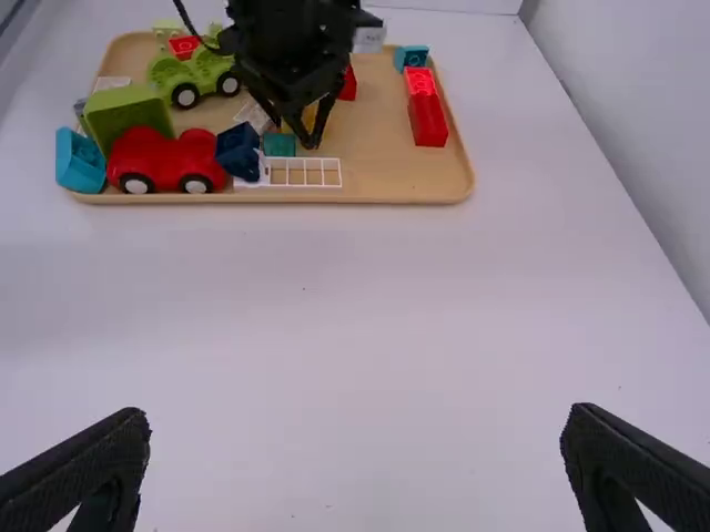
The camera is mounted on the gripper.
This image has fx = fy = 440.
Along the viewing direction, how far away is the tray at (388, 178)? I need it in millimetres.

427mm

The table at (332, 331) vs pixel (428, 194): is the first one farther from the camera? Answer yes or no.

no

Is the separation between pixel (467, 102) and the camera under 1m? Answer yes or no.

yes

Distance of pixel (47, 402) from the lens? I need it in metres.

0.28m

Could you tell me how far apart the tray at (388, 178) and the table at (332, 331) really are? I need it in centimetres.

17cm

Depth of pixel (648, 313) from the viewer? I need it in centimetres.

38cm

